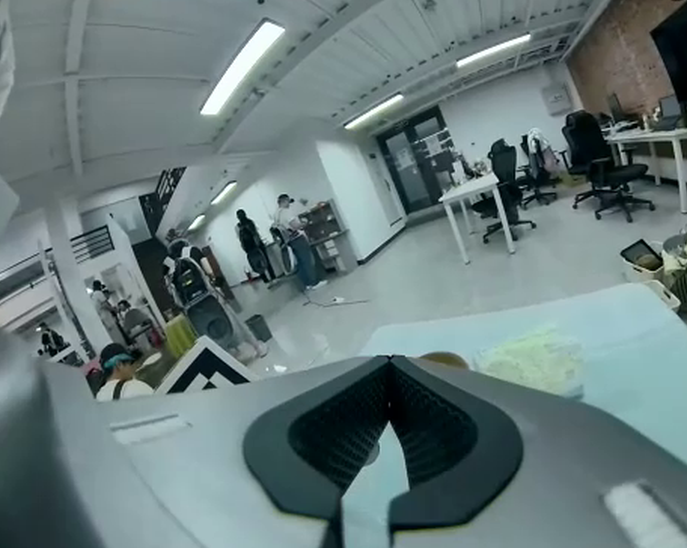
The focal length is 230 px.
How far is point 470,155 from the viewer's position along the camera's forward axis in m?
3.79

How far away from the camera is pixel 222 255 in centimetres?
609.3

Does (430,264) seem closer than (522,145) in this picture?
Yes

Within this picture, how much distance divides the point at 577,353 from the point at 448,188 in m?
2.80

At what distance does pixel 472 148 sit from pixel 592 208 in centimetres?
280.9

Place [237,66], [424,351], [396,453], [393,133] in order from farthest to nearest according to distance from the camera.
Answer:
1. [393,133]
2. [237,66]
3. [424,351]
4. [396,453]

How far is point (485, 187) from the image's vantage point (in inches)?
66.19

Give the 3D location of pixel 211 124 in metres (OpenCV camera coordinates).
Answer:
(-1.927, -1.976, 2.656)

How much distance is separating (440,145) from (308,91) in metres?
2.81

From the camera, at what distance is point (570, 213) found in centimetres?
185.8

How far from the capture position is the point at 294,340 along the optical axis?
2410mm

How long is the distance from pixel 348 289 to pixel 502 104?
15.008ft

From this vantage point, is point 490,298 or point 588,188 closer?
point 490,298

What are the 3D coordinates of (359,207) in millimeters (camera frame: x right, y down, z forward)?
(277, -1270, 4197)

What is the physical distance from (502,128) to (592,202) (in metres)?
2.51

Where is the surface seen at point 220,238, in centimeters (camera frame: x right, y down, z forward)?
(-328.7, -86.8, 588.2)

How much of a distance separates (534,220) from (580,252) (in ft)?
4.04

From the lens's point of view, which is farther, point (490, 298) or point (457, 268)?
point (457, 268)

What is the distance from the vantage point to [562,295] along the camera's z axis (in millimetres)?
1059

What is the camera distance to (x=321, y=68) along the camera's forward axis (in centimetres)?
229.7

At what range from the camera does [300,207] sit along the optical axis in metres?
4.25

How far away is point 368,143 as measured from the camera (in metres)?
4.69

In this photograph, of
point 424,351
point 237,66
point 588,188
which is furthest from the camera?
point 588,188
